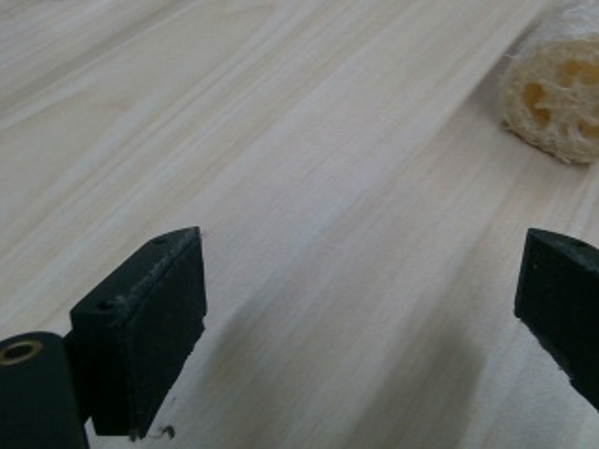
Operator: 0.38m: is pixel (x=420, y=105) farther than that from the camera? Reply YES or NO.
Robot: NO
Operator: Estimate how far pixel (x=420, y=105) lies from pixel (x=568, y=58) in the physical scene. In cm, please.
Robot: 5.3cm
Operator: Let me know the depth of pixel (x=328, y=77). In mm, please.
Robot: 164mm
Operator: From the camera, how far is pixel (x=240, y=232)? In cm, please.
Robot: 13.2cm
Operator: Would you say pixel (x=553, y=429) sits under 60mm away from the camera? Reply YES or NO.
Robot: NO
